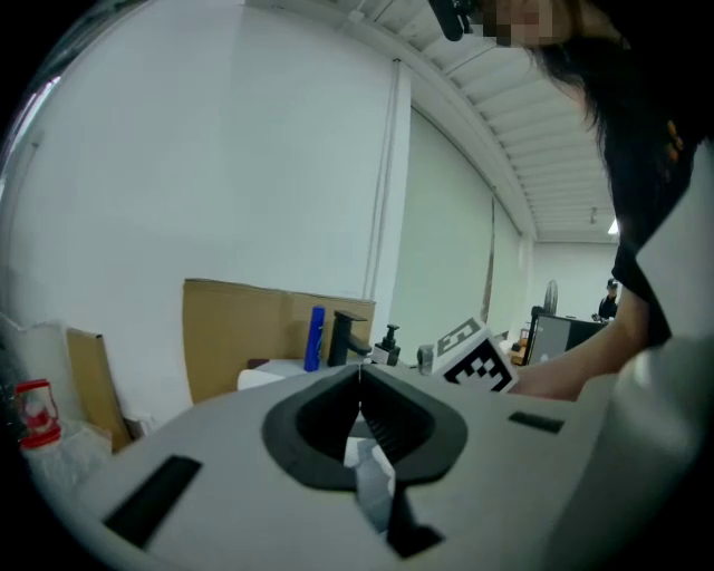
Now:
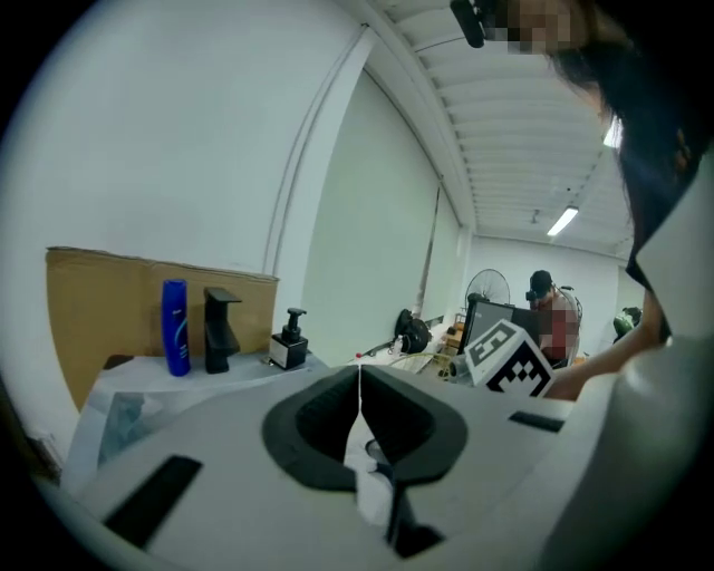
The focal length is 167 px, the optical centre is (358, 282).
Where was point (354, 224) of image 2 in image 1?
[421, 250]
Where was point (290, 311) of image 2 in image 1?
[389, 326]
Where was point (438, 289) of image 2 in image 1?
[502, 303]
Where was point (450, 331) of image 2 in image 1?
[514, 348]
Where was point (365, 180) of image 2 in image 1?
[426, 209]
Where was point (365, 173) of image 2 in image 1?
[426, 202]
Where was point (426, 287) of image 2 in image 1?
[489, 301]
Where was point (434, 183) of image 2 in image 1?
[487, 195]
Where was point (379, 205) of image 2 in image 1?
[441, 229]
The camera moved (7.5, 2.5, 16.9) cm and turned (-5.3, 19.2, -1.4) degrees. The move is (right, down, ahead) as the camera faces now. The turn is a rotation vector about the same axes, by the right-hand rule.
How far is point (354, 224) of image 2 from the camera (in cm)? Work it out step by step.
Same point in image 1: (421, 250)
Lens distortion: small
Corrected for the turn = (421, 250) rotated by (5.3, -19.2, 1.4) degrees = (364, 237)
Shift in y = 237 - 224 = 13 px
Pixels from centre = 237 - 282 = -45 px
Depth = (focal length * move down - pixels from centre * move ahead) / shift = (167 * 2.5 - (-45) * 16.9) / 13 = (417.5 - (-760.5)) / 13 = 1178 / 13 = 90.6 cm
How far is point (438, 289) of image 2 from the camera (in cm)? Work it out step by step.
Same point in image 1: (502, 303)
Lens distortion: too large to triangulate
Depth: about 254.1 cm
